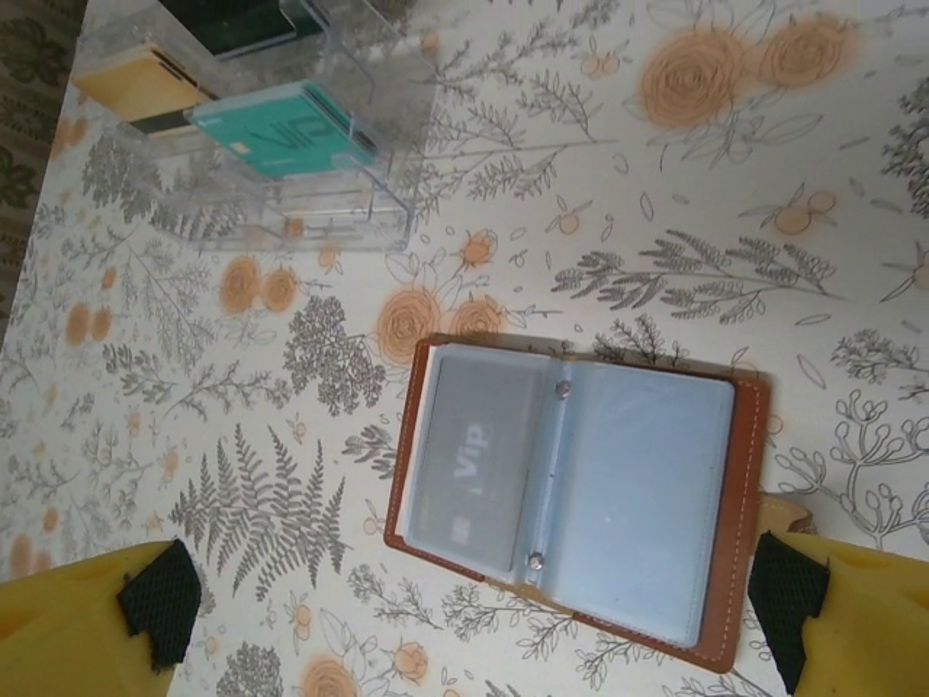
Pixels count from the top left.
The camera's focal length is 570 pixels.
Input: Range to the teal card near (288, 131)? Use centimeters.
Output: 28.2 centimeters
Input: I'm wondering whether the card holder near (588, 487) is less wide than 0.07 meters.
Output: no
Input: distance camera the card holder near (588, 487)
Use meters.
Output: 0.225 meters
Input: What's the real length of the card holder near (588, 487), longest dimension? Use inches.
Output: 6.2 inches
